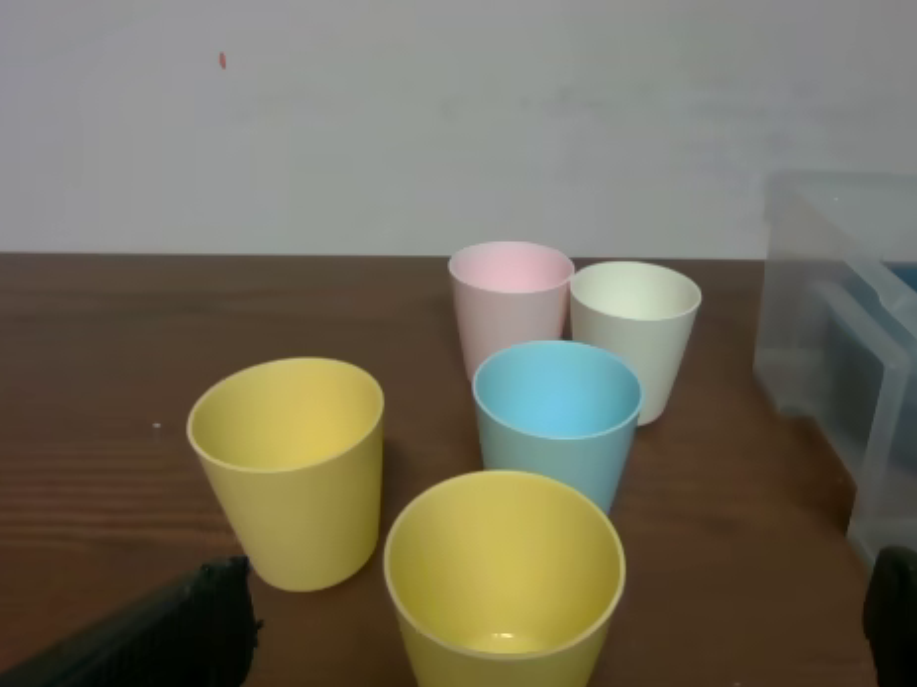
1. Compared with the jaws, is the yellow cup near x=286, y=426 on the left or the right?
left
2. Could you tell me how far to the left or right the blue cup near x=557, y=394 is from the fingers (cm)? Use signs: + is right.
0.5
3. Does the TCP fall short of the yellow cup near x=286, y=426 after 7 centimeters along its heading? (yes/no)
Yes.
4. From the tips of the fingers, how far forward along the approach axis is the blue cup near x=557, y=394 (cm)?
21.1
